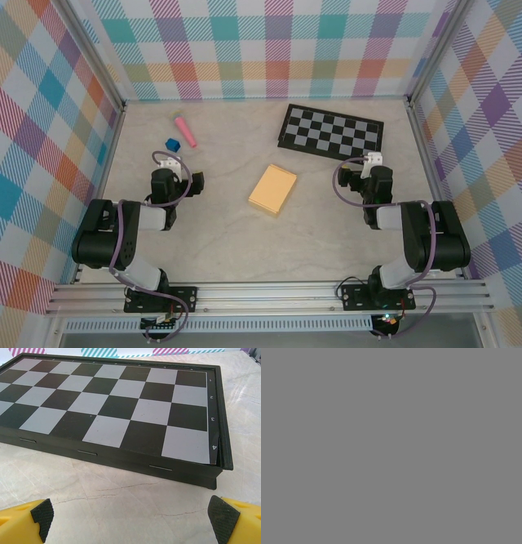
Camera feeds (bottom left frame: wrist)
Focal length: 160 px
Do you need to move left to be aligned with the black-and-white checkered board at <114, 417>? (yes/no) yes
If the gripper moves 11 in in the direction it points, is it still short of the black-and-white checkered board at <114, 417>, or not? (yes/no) no
